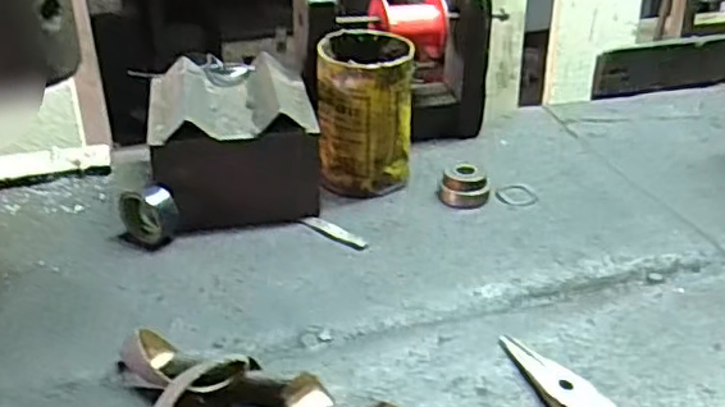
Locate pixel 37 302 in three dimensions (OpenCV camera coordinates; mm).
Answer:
(-211, 64, 488)

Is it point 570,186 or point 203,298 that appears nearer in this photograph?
point 203,298

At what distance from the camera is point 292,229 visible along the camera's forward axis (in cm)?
56.0

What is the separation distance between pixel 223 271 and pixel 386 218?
5.30 inches

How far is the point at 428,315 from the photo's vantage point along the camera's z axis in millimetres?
478

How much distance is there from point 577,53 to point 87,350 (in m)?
0.67

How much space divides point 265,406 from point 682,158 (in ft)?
1.53

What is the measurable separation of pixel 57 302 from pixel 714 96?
0.68 metres

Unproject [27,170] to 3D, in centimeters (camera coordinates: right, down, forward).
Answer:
(-27.3, -2.7, 61.4)

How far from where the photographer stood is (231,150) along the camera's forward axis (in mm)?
535

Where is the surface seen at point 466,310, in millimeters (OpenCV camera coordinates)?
(67, 69, 484)

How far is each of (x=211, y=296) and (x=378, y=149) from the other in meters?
0.18

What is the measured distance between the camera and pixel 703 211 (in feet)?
1.96

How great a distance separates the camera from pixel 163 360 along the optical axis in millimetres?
424

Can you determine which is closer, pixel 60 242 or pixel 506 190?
pixel 60 242

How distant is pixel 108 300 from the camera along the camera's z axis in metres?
0.49

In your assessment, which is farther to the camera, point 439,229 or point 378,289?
point 439,229

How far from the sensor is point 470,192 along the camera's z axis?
59.4 cm

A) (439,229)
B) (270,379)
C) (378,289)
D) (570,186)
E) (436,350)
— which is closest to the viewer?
(270,379)

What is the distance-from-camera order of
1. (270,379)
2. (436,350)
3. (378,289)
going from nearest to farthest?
(270,379), (436,350), (378,289)

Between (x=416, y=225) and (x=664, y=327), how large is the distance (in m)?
0.19

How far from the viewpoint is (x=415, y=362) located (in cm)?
43.9

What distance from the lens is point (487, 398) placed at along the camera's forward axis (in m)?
0.42
